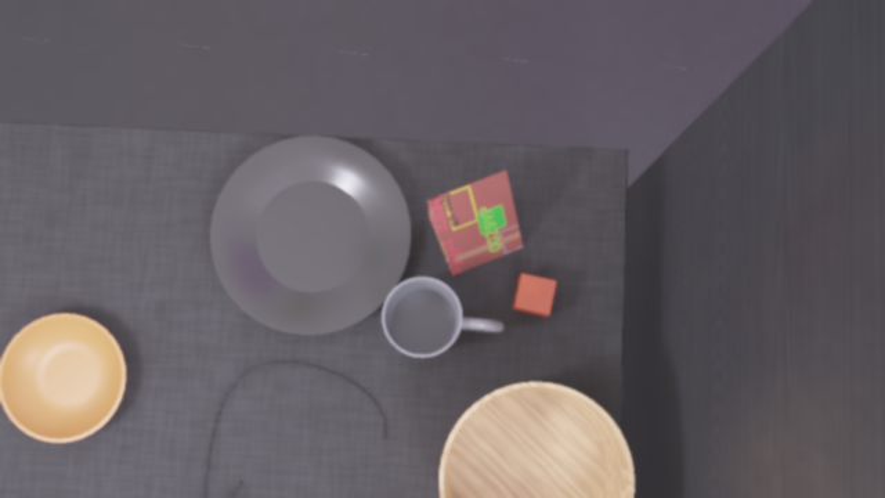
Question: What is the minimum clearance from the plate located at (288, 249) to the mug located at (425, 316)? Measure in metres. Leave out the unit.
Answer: 0.007

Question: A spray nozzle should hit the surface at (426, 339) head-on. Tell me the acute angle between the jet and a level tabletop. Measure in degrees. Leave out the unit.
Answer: 90

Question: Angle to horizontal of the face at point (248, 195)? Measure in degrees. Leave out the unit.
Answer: 22

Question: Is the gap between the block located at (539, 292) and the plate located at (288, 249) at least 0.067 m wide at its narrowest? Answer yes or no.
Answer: Yes

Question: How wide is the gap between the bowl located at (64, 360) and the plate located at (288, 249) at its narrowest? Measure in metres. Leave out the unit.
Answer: 0.116

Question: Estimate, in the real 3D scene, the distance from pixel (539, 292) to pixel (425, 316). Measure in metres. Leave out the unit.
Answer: 0.119

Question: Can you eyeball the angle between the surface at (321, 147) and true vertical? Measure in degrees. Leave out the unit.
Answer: 69

